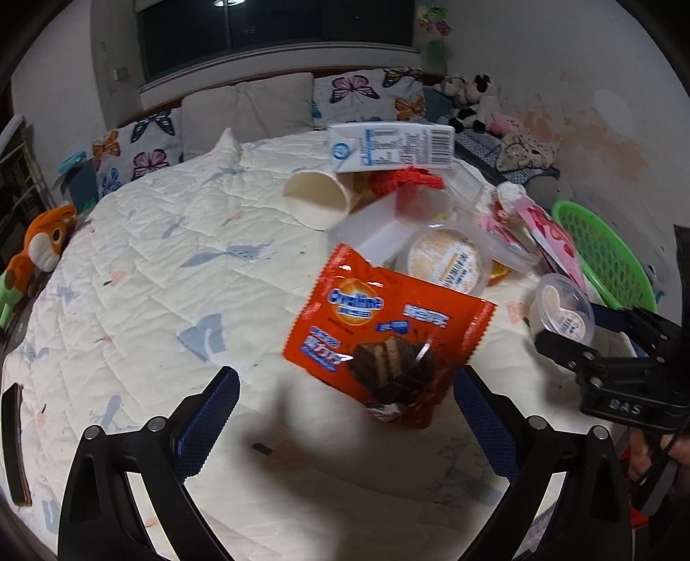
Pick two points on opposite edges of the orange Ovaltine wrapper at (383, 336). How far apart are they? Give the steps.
Real span ≈ 7.6 cm
Endpoints: (353, 397), (414, 278)
Apparent span = √((414 − 353)² + (397 − 278)²) = 134 px
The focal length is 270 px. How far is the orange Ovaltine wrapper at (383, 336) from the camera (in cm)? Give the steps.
Depth = focal length × real span / apparent span = 270 × 7.6 / 134 = 15.3 cm
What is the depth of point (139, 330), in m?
0.189
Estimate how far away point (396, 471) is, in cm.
12.6
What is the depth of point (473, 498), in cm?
11.0
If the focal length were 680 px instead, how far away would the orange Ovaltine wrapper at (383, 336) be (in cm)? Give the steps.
Depth = focal length × real span / apparent span = 680 × 7.6 / 134 = 38.6 cm
